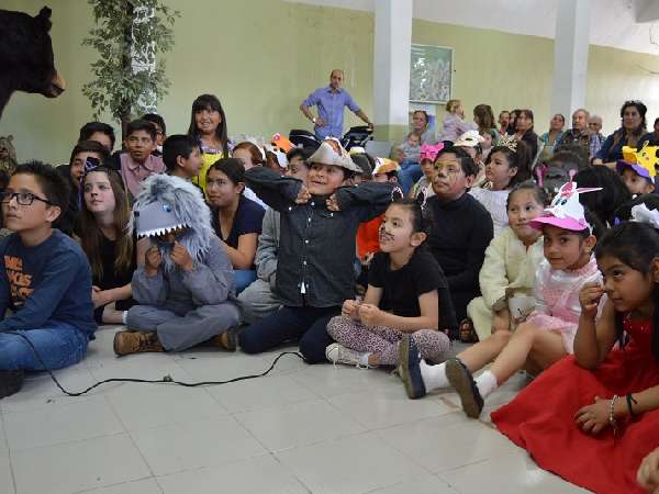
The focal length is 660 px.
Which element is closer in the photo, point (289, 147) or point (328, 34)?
point (289, 147)

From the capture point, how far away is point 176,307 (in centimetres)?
324

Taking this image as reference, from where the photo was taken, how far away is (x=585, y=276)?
252 cm

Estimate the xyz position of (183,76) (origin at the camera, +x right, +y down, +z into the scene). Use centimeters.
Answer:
(-185, -217, 856)

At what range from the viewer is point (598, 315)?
2.23 meters

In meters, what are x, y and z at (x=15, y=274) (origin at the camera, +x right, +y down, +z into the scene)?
(-1.29, 0.12, 2.81)

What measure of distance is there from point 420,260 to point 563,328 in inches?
26.5

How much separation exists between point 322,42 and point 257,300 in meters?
6.94

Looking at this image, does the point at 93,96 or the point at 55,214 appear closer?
the point at 55,214

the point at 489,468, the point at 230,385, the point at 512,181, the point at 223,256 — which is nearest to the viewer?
the point at 489,468

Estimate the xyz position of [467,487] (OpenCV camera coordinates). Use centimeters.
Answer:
(40, 70, 190)

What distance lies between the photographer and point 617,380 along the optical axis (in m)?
2.15

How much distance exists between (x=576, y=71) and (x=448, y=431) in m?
7.76

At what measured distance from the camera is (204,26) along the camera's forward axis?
340 inches

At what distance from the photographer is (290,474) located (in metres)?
1.99

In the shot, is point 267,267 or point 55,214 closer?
point 55,214

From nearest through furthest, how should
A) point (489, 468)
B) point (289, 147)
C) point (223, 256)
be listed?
point (489, 468)
point (223, 256)
point (289, 147)

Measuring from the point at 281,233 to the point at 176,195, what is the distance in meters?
0.53

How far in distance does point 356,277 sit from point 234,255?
0.67 m

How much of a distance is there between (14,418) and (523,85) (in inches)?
424

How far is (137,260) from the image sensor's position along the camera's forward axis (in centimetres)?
361

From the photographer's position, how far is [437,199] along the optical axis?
11.6 feet

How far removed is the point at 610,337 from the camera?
6.92 ft
